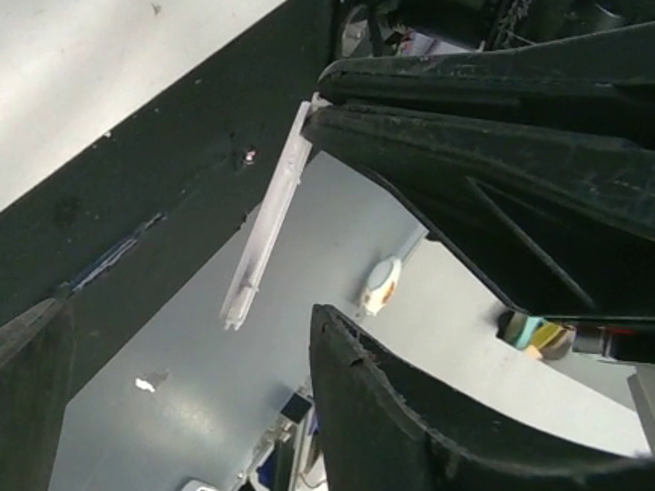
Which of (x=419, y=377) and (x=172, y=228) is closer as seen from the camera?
(x=419, y=377)

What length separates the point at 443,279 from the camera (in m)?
2.87

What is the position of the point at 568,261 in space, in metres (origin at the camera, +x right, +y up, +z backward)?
(0.053, -0.003, -0.157)

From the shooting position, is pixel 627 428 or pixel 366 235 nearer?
pixel 366 235

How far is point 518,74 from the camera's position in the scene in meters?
0.14

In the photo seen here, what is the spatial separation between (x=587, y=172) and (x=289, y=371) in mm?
591

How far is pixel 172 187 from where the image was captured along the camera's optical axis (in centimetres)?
31.1

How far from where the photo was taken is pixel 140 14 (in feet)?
0.77

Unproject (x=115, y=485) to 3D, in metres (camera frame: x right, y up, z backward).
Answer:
(-0.141, -0.160, -0.418)

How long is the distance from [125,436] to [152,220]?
0.549ft

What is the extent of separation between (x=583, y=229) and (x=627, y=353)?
1.42 inches

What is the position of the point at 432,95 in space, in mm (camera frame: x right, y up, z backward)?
(23, 33, -150)

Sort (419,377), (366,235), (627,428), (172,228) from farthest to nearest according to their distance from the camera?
(627,428) > (366,235) > (172,228) > (419,377)

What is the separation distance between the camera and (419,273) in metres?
2.85

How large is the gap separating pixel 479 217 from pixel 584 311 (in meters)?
0.03

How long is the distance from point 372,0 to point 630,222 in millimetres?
314

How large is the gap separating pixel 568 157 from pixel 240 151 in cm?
23.9

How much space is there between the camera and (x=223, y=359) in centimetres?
49.0

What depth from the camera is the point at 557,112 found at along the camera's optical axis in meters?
0.14

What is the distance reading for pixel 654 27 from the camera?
0.448ft

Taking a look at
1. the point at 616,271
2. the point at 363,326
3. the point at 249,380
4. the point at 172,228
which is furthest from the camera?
the point at 363,326

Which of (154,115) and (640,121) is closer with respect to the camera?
(640,121)

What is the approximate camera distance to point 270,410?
698mm
